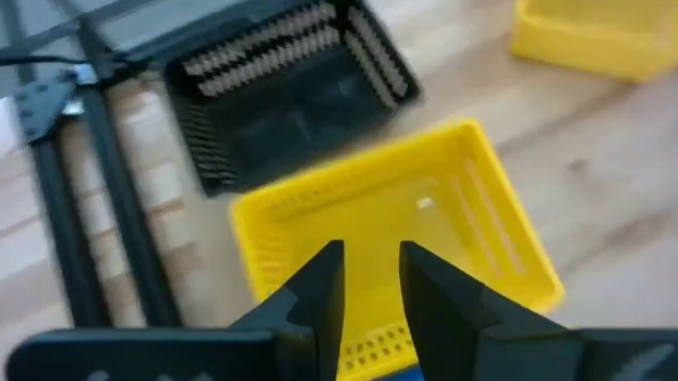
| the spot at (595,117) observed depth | 0.36 m |
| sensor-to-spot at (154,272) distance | 0.30 m |
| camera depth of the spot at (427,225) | 0.30 m |
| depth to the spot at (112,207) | 0.32 m |
